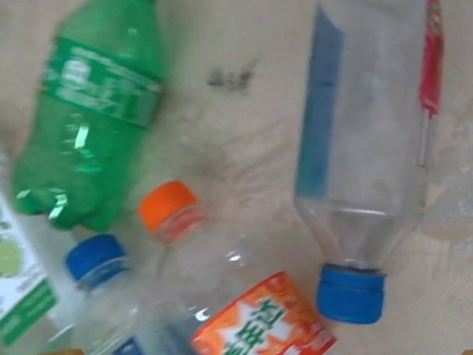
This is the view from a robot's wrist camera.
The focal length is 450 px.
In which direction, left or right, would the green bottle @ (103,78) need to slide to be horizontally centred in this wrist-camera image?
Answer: Right.
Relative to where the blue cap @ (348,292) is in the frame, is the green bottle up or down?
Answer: Up.
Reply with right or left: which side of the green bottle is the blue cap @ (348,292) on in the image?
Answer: Right.
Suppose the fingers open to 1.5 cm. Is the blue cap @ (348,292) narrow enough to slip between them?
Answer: Nope.
